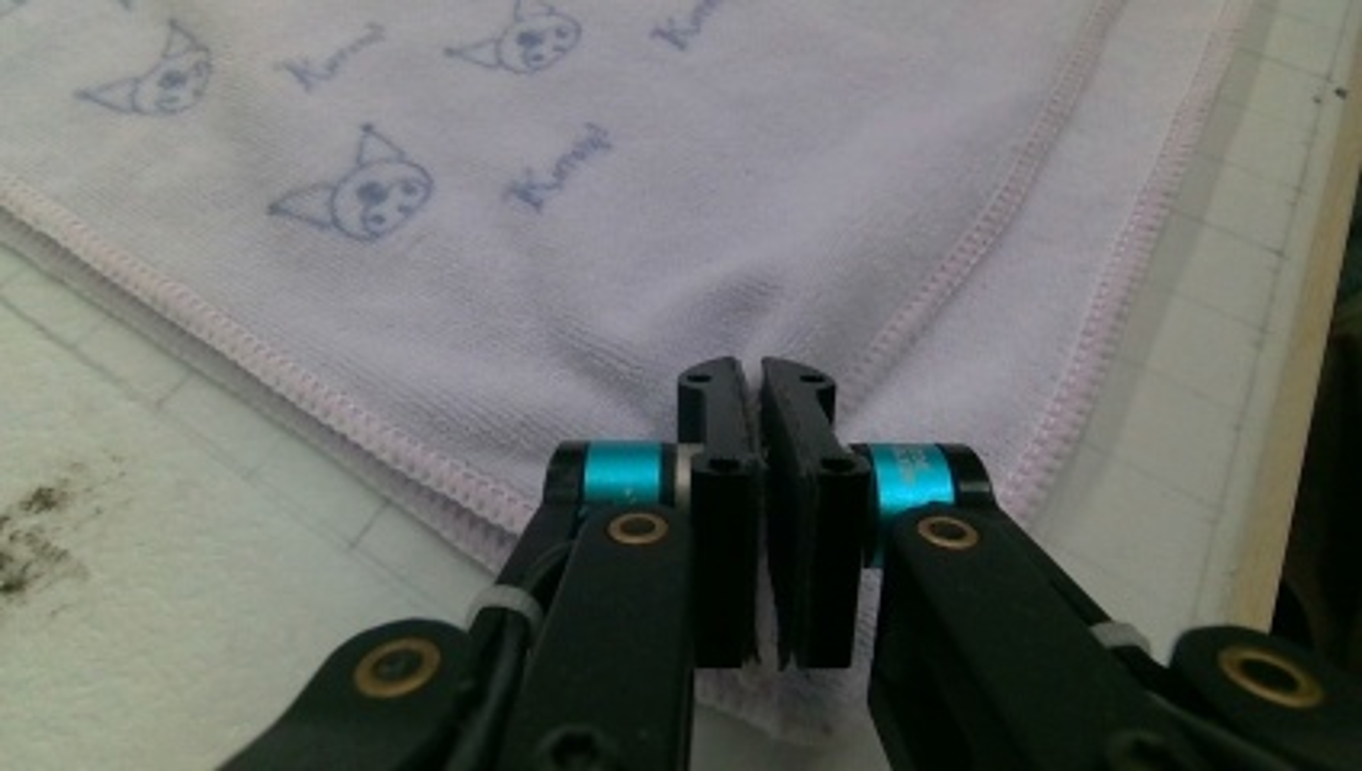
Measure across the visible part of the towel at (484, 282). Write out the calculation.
Physical span ≈ 19.7 cm
Endpoints: (75, 282), (1109, 282)
Span in the image = 1109 - 75 = 1034 px
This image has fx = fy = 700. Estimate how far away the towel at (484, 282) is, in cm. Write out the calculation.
Distance = focal length × physical span / span in the image = 700 × 19.7 / 1034 = 13.3 cm
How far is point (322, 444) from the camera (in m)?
0.12
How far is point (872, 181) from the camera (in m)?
0.14
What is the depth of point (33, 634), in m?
0.11
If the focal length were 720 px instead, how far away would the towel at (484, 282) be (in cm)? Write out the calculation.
Distance = focal length × physical span / span in the image = 720 × 19.7 / 1034 = 13.7 cm
